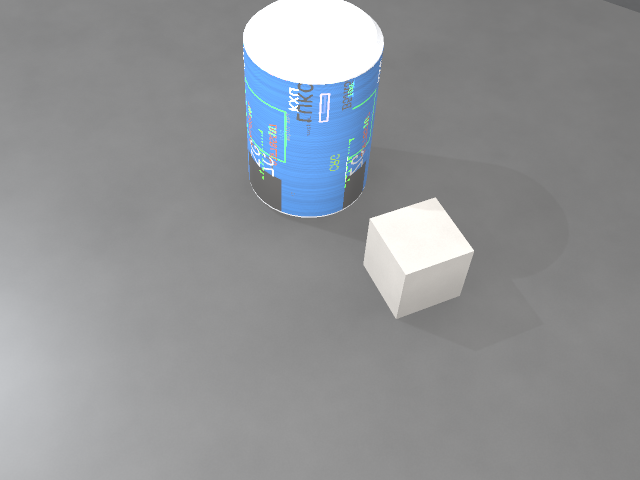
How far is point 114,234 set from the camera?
1.461ft

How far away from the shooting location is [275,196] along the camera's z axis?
44.8cm

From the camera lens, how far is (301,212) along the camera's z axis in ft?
1.479

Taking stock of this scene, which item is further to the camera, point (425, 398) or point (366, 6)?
point (366, 6)

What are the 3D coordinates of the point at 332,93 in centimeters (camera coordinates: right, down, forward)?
(0.6, -7.4, 38.2)

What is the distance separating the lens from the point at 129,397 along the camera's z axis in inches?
14.95

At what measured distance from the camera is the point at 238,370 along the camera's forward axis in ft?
1.286

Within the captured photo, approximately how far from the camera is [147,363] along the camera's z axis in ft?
1.287

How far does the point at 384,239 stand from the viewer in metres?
0.398

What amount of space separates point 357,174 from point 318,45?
0.087 meters

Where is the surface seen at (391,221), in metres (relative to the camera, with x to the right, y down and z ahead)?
(0.038, -0.010, 0.406)

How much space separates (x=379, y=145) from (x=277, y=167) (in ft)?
0.328

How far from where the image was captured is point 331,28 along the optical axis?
398mm

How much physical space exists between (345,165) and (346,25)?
0.251ft

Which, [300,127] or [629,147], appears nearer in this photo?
[300,127]

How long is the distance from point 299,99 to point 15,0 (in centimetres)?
32.4

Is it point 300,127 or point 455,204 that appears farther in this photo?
point 455,204
